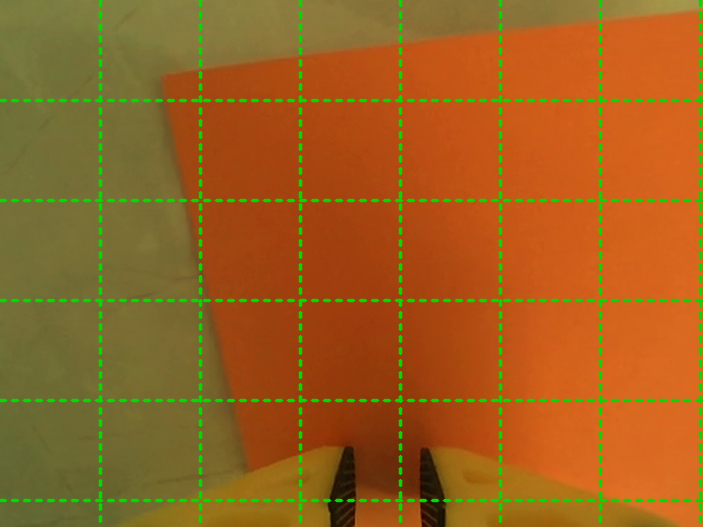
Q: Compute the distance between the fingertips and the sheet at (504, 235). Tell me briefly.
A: 4.5 cm in a straight line.
